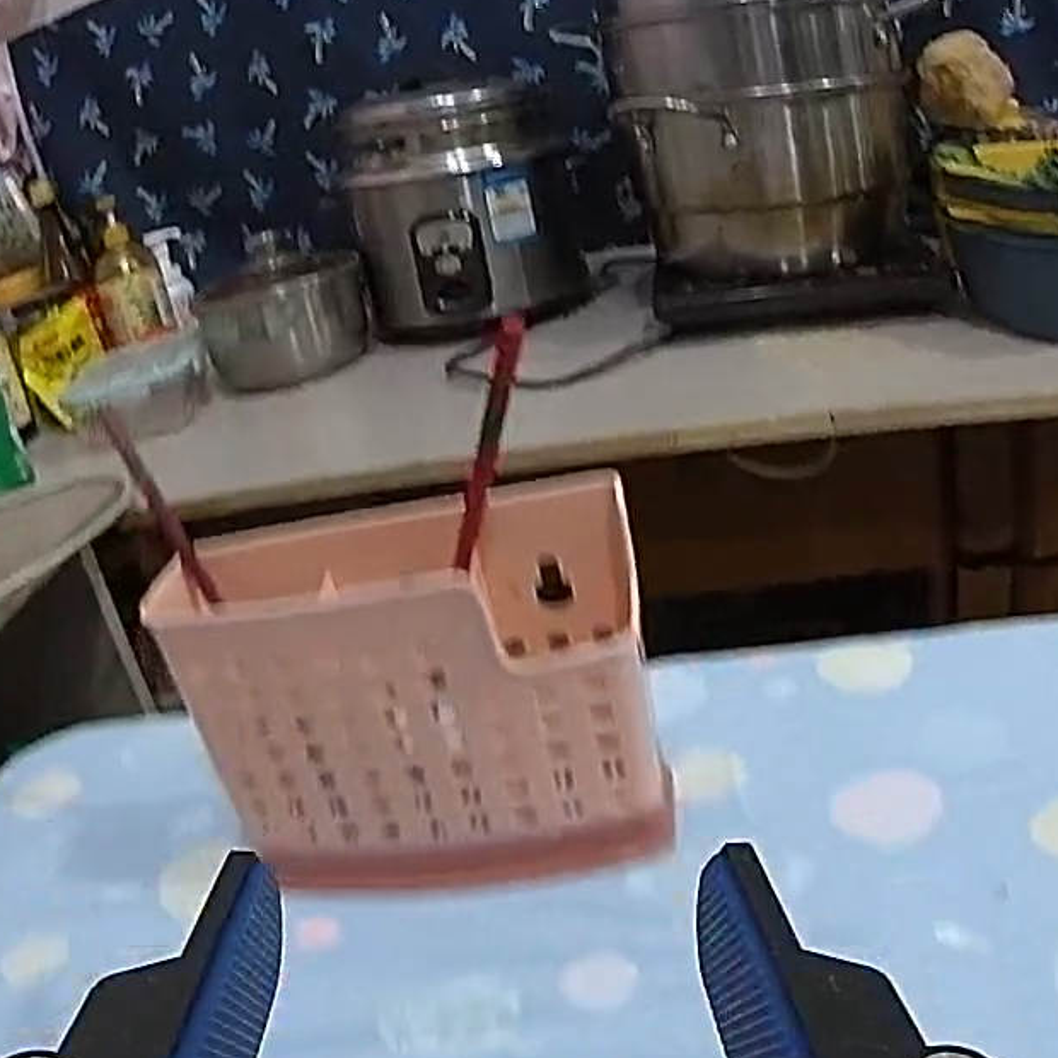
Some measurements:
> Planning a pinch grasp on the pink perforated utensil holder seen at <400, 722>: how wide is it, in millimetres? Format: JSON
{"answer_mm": 181}
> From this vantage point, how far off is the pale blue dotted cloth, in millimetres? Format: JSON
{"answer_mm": 384}
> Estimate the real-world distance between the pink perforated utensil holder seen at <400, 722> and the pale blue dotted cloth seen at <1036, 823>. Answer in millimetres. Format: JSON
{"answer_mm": 261}
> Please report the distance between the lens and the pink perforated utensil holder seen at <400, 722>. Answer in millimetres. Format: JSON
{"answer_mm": 403}
